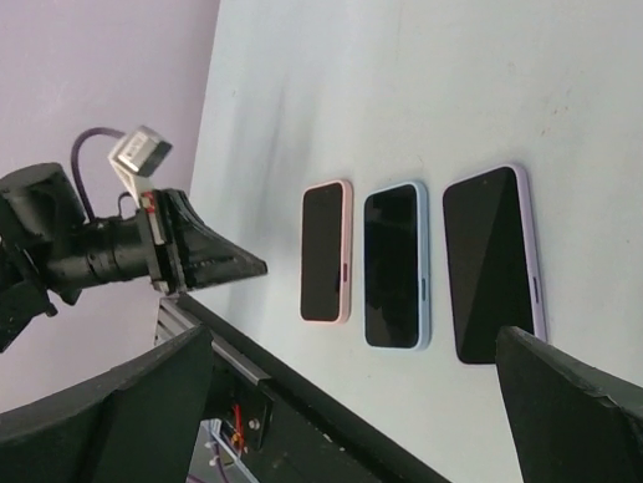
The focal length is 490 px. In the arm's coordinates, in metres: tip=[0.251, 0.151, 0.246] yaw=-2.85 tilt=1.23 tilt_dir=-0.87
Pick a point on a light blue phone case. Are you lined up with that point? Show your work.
Light blue phone case: at (423, 229)
Spot straight below the gripper: (632, 343)
Offset right in the picture ≈ -0.157 m
Offset up in the picture ≈ 0.102 m
Picture right, in the arm's axes = (cos(yaw), sin(yaw)) = (cos(-2.85), sin(-2.85)) = (-0.958, -0.287)
Picture up, in the arm's axes = (-sin(yaw), cos(yaw)) = (0.287, -0.958)
Move = offset right × picture right + offset up × picture up = -0.157 × (-0.958, -0.287) + 0.102 × (0.287, -0.958) = (0.180, -0.053) m
Goal = tip + move = (0.251, 0.151) + (0.180, -0.053) = (0.431, 0.098) m
Length of the move = √(0.180² + (-0.053)²) = 0.188 m
Lined up (within 0.02 m)? 0.188 ≥ 0.02, so no
